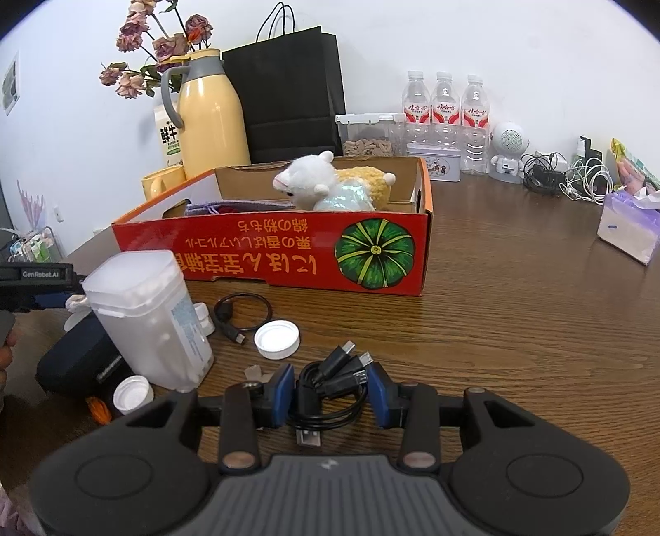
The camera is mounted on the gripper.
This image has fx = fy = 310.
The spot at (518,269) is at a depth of 25.9 centimetres.
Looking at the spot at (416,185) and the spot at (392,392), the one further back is the spot at (416,185).
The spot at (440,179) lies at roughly 52.1 centimetres from the camera.
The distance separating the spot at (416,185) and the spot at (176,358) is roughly 34.8 centimetres.
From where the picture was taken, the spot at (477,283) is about 24.6 centimetres away.
